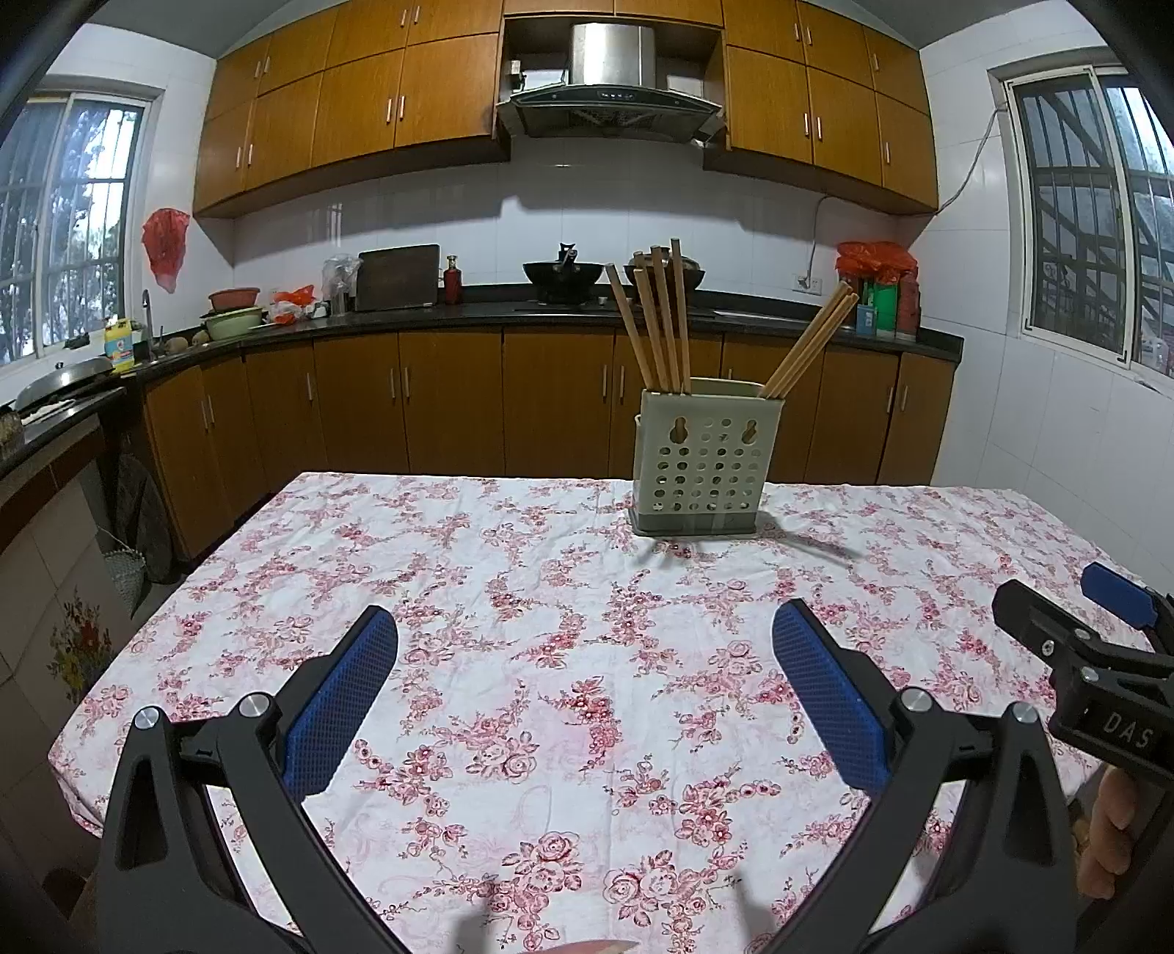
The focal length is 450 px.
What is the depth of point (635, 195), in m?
1.774
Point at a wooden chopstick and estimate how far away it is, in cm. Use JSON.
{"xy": [674, 376], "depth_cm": 37.2}
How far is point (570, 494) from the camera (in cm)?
52.0
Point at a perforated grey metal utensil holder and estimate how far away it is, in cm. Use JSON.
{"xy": [703, 445], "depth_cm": 40.6}
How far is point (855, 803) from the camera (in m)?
0.169
